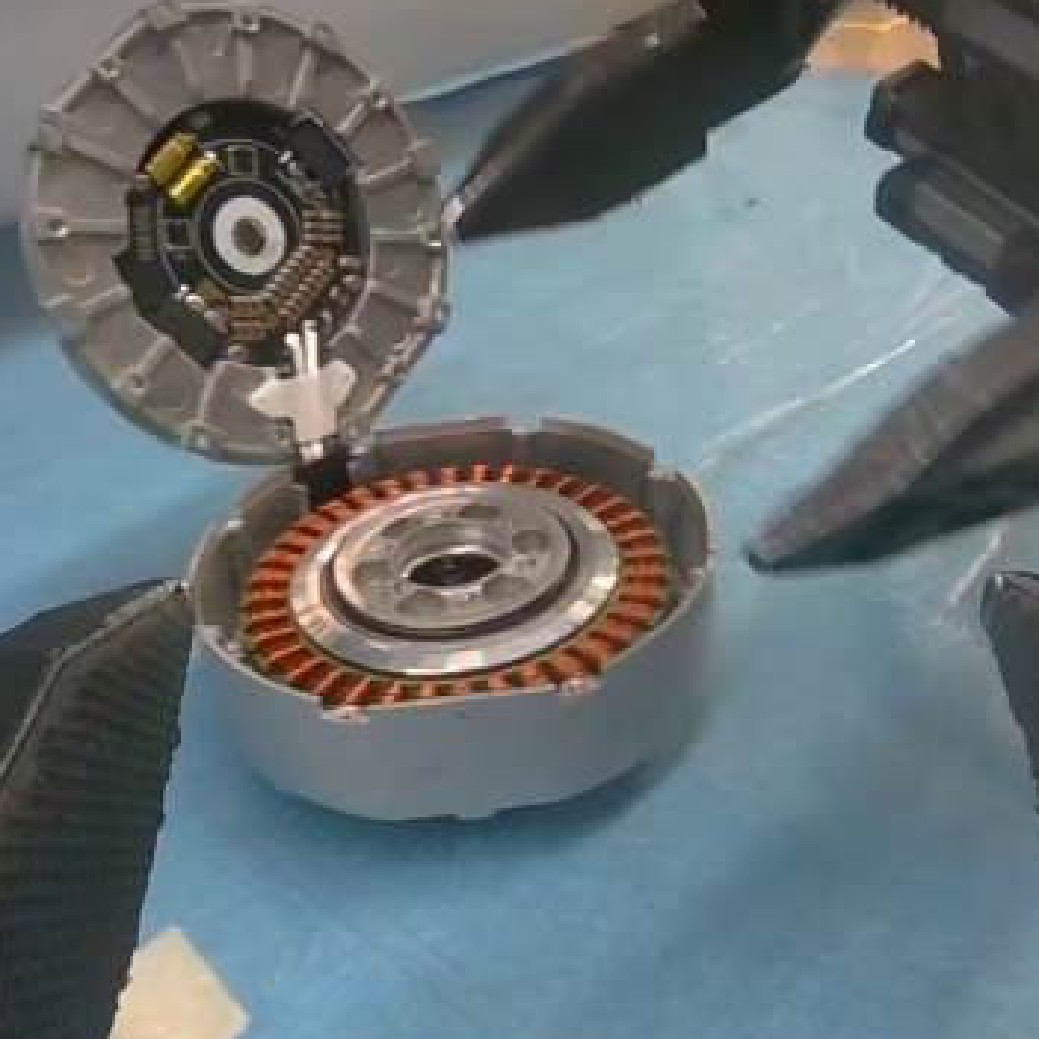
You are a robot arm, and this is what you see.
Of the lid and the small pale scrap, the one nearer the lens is the small pale scrap.
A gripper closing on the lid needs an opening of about 8.5 centimetres.
